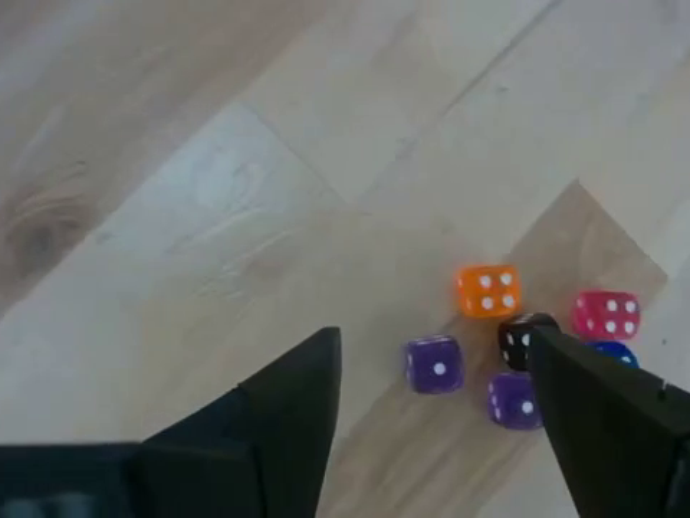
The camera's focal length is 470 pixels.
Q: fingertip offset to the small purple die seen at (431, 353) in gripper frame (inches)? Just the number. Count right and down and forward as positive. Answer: (0.0, 0.4, 0.5)
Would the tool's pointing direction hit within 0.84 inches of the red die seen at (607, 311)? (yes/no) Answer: No
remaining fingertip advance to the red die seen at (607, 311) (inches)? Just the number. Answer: 0.9
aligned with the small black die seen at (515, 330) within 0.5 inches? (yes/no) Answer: No
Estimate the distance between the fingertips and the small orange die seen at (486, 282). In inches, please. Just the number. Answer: 1.0
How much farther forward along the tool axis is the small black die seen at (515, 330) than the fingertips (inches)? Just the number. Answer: 0.8
